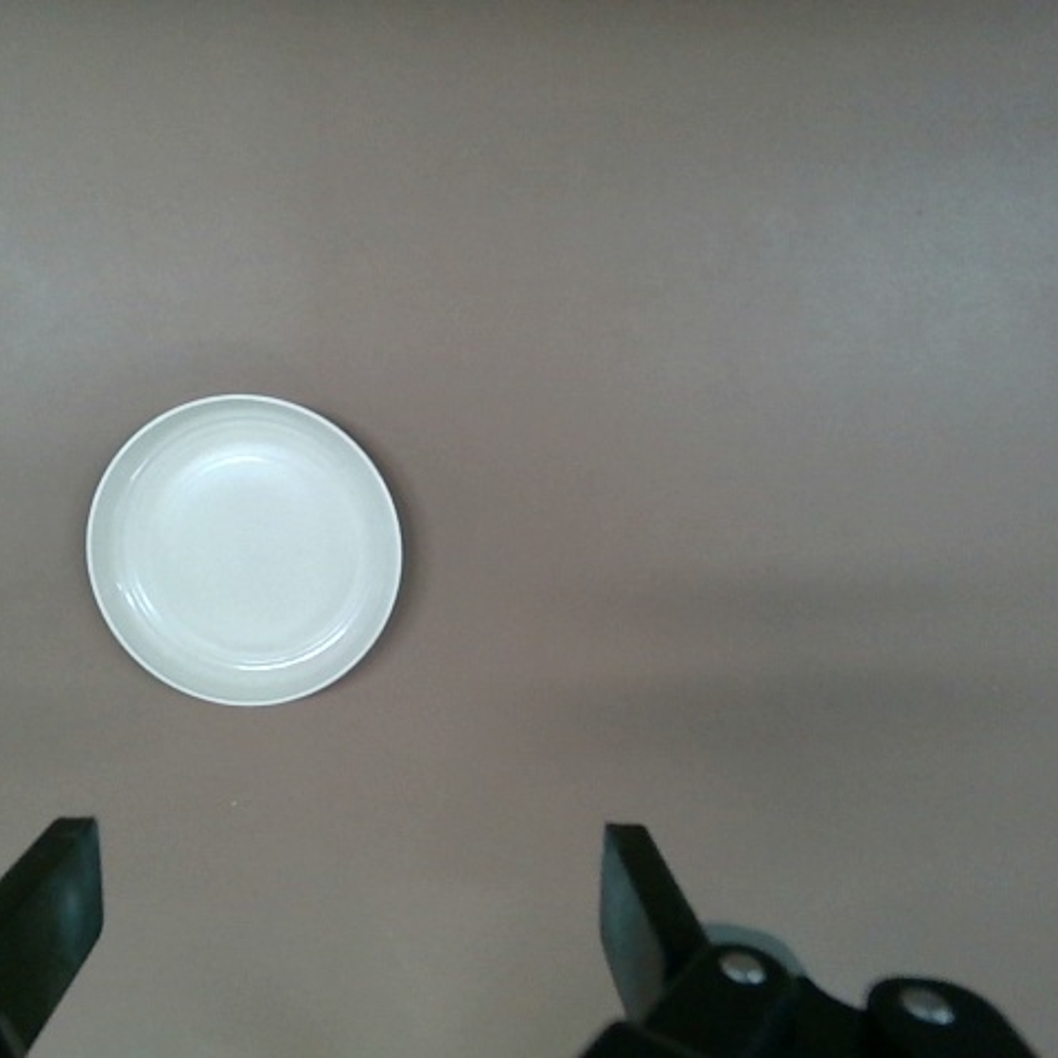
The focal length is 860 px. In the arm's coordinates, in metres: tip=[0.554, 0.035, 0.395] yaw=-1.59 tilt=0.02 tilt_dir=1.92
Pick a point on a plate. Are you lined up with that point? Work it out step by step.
Plate: pixel (241, 527)
Where the gripper would land: (404, 554)
Gap right in the image: about -0.105 m
Gap up in the image: about 0.016 m
Image right, in the arm's axes = (cos(yaw), sin(yaw)) = (cos(-1.59), sin(-1.59)) = (-0.019, -1.000)
Image up, in the arm's axes = (-sin(yaw), cos(yaw)) = (1.000, -0.019)
Move = gap right * image right + gap up * image up = -0.105 * (-0.019, -1.000) + 0.016 * (1.000, -0.019) = (0.018, 0.105) m
New position = tip + move = (0.554, 0.035) + (0.018, 0.105) = (0.572, 0.140) m
Length of the move = sqrt(0.018^2 + 0.105^2) = 0.107 m
Lined up (within 0.02 m)? 0.107 >= 0.02, so no
